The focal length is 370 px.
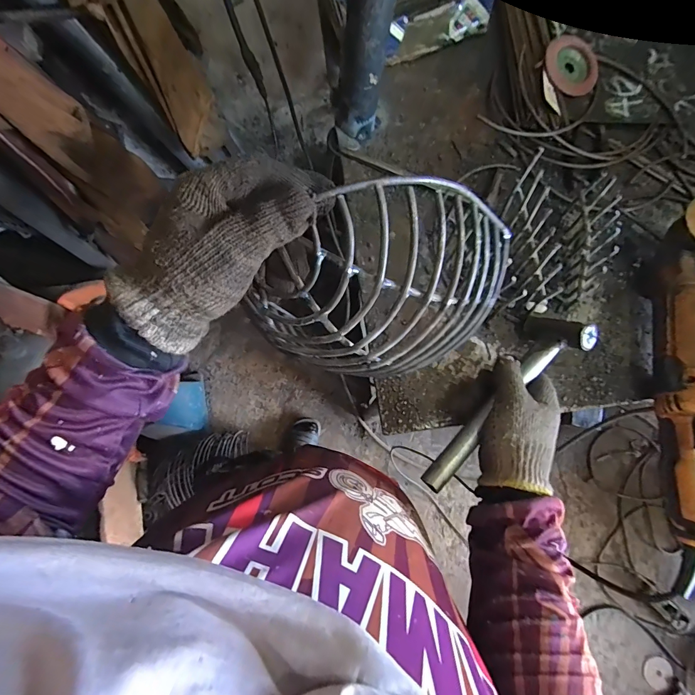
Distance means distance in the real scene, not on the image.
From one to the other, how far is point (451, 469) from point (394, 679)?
0.748 feet

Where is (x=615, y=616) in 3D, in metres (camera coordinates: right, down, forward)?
(0.840, 0.842, 1.167)

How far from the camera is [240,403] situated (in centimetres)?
132.5

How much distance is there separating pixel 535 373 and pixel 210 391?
1171mm

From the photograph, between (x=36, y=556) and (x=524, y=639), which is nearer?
(x=36, y=556)

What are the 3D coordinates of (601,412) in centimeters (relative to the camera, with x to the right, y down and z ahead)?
(81.7, 20.9, 119.7)

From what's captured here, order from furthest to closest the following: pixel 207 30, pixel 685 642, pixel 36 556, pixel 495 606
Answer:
pixel 685 642
pixel 207 30
pixel 495 606
pixel 36 556

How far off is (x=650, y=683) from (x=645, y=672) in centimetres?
2.9

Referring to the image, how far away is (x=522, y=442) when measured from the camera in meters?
0.349

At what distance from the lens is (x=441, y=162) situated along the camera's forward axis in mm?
524

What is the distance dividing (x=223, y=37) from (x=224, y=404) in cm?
104.3

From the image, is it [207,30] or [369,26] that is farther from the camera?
[207,30]

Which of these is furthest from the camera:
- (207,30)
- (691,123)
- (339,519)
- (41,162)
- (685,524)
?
(207,30)

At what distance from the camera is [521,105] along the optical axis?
52.3 cm

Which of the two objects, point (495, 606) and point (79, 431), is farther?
point (495, 606)

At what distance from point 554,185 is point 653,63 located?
0.801ft

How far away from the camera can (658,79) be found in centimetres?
53.8

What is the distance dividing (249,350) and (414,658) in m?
1.230

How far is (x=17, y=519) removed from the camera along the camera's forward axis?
0.228 meters

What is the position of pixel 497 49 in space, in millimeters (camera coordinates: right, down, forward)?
(221, -438, 548)

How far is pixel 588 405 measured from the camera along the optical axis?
0.445 m

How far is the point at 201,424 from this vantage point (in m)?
1.249

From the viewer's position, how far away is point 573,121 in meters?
0.509
